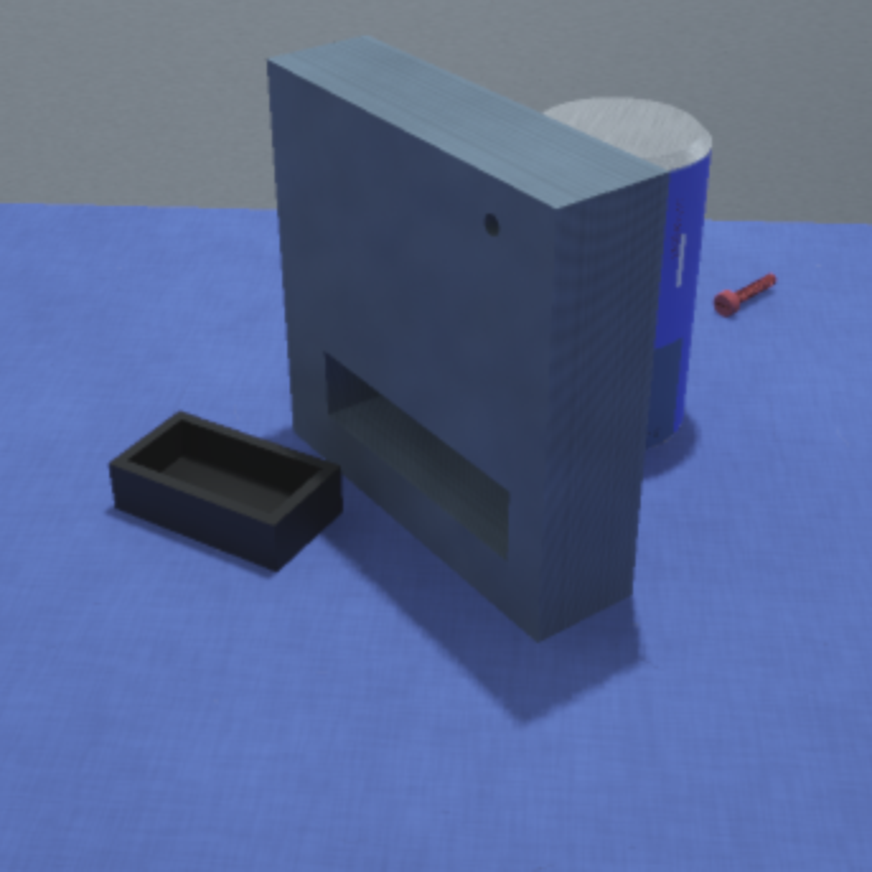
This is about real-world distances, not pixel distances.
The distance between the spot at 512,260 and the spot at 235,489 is 0.170 m.
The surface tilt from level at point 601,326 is 90°.
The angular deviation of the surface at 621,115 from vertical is 90°.
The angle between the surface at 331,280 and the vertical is 0°.
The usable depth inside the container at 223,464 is 0.016 m.
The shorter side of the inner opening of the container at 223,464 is 0.031 m.
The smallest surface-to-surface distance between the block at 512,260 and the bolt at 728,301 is 0.160 m.
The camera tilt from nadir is 56°.
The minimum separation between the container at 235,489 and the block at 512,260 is 0.012 m.
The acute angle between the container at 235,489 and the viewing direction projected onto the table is 59°.
